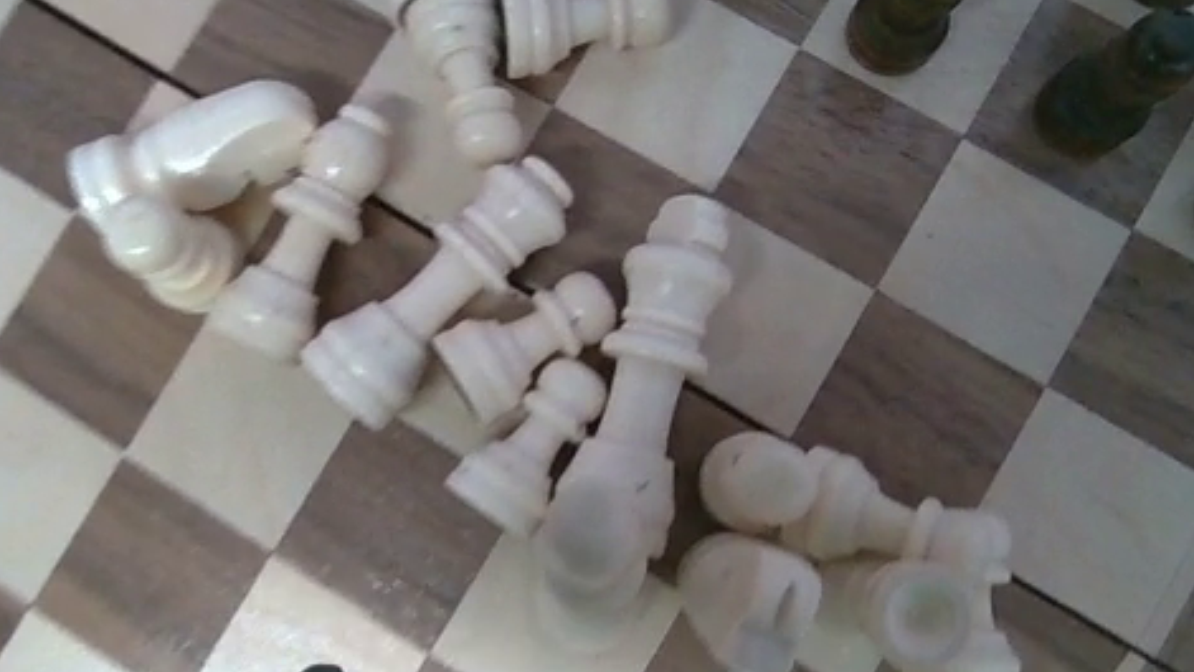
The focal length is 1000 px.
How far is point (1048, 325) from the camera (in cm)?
15.8
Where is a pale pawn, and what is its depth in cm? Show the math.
Location: (487, 356)
Edges: (457, 384), (605, 290)
Size in pixels = √((605 - 457)² + (384 - 290)²) = 175 px
Actual size ≈ 2.7 cm
Distance = focal length × actual size / size in pixels = 1000 × 2.7 / 175 = 15.4 cm
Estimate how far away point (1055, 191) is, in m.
0.160
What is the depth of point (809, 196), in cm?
16.3
